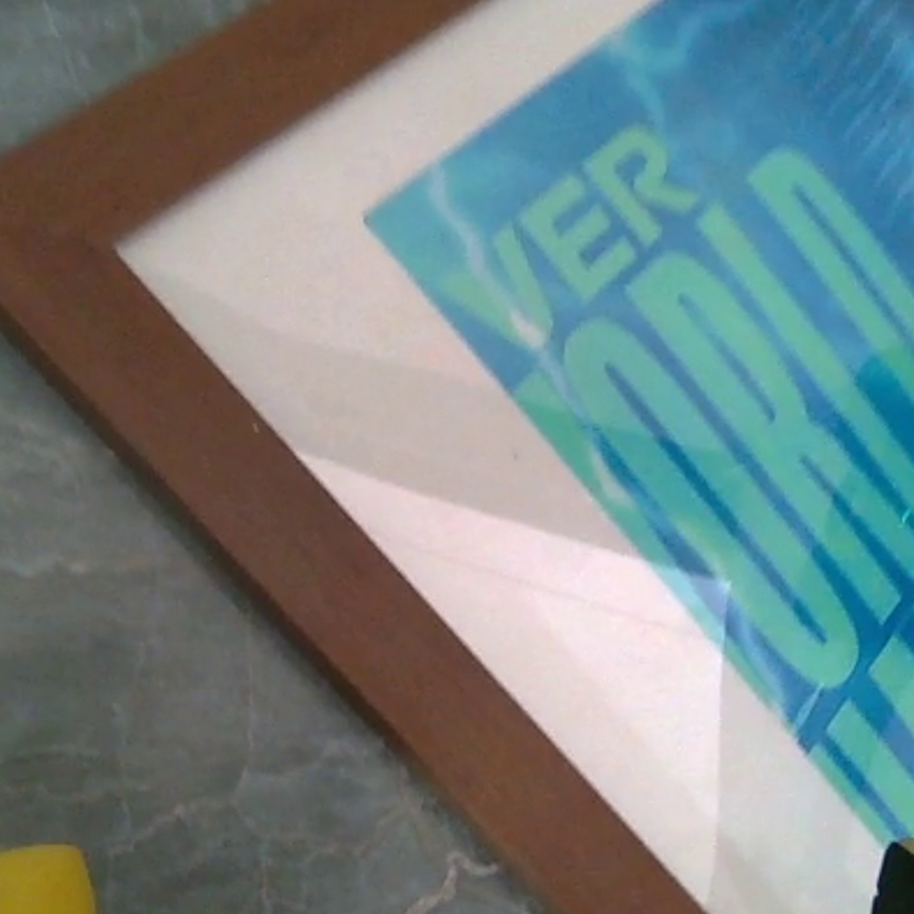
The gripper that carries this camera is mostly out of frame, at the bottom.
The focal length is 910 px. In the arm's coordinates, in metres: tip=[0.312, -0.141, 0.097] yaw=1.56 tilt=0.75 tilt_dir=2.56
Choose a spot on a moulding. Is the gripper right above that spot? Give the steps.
Moulding: at (320, 554)
Where the gripper would land: (282, 810)
Gap right in the image ≈ 0.005 m
Gap up in the image ≈ 0.048 m
Image right, in the arm's axes = (cos(yaw), sin(yaw)) = (cos(1.56), sin(1.56)) = (0.011, 1.000)
Image up, in the arm's axes = (-sin(yaw), cos(yaw)) = (-1.000, 0.011)
Move = gap right × image right + gap up × image up = 0.005 × (0.011, 1.000) + 0.048 × (-1.000, 0.011) = (-0.048, 0.006) m
New position = tip + move = (0.312, -0.141) + (-0.048, 0.006) = (0.264, -0.135) m
Distance to move = √((-0.048)² + 0.006²) = 0.048 m
Lined up (within 0.02 m)? 0.048 ≥ 0.02, so no
